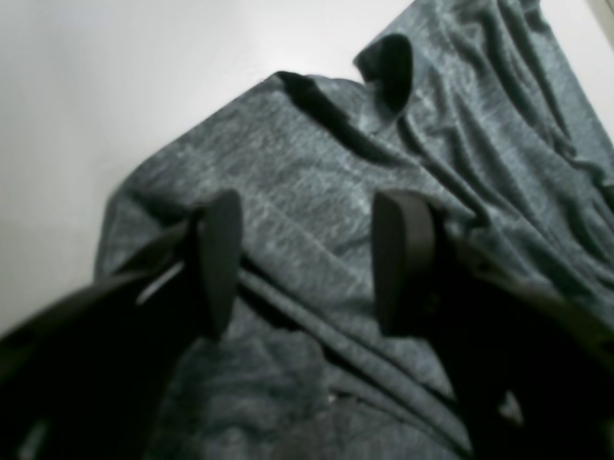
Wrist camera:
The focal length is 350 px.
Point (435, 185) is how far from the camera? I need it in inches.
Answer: 9.9
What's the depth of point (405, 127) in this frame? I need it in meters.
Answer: 0.248
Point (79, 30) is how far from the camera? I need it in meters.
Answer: 0.171
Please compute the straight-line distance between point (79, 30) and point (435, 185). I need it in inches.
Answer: 9.0
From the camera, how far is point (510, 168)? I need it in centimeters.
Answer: 28.3
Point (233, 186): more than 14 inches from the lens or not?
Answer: No.
